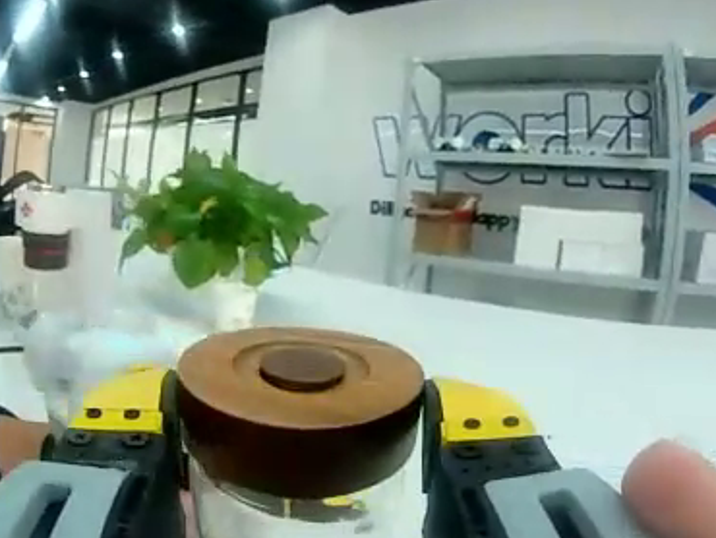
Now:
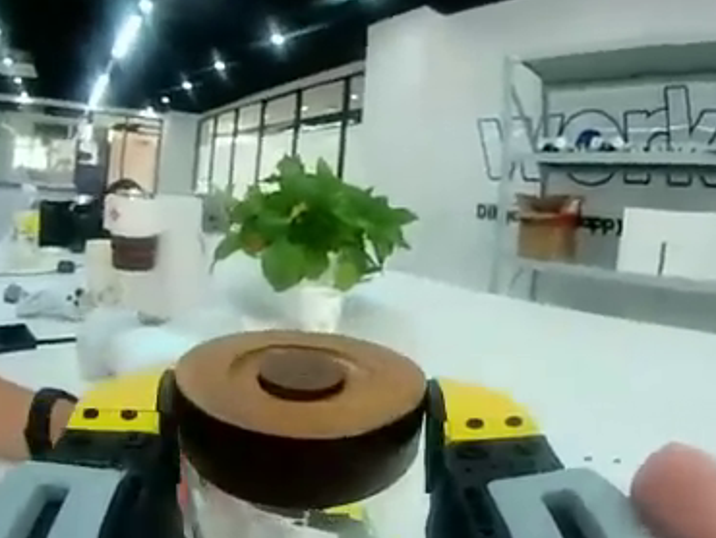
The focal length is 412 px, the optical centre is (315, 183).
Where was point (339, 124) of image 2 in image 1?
[233, 119]
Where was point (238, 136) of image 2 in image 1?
[132, 128]
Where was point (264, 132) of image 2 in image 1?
[157, 124]
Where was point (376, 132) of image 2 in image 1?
[272, 127]
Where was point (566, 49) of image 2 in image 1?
[468, 53]
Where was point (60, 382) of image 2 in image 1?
out of view
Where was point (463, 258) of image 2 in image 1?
[358, 253]
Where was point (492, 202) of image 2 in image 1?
[387, 198]
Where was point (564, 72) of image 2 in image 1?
[463, 75]
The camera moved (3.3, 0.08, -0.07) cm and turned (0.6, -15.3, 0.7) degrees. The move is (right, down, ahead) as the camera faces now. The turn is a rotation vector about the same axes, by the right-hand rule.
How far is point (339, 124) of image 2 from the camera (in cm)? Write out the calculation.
Match in image 1: (233, 119)
Lens distortion: small
Corrected for the turn = (233, 119) rotated by (-0.6, 15.3, -0.7) degrees = (343, 125)
Shift in x = 343 - 339 = 4 px, too small to triangulate
Depth by eye: about 477.5 cm
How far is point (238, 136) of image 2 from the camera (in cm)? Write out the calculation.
Match in image 1: (132, 128)
Lens distortion: too large to triangulate
Depth by eye: about 620.0 cm
